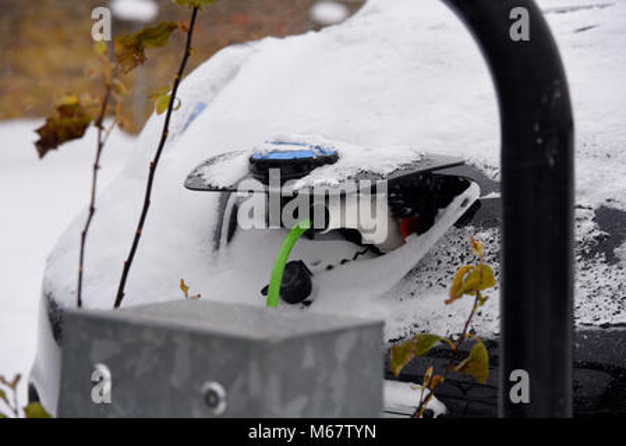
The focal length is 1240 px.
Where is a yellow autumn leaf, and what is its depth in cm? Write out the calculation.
Pixel: (411, 350)
Edge pixels: (391, 364), (439, 336)
Apparent size = √((439 - 391)² + (364 - 336)²) = 56 px
True size ≈ 4.6 cm
Depth = focal length · true size / apparent size = 1240 · 4.6 / 56 = 101.9 cm
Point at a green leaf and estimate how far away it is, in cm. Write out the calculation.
Pixel: (141, 43)
Edge pixels: (117, 60), (174, 22)
Apparent size = √((174 - 117)² + (60 - 22)²) = 69 px
True size ≈ 5.9 cm
Depth = focal length · true size / apparent size = 1240 · 5.9 / 69 = 106.0 cm
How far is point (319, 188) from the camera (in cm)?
113.4
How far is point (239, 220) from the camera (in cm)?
131.9
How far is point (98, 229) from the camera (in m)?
1.476
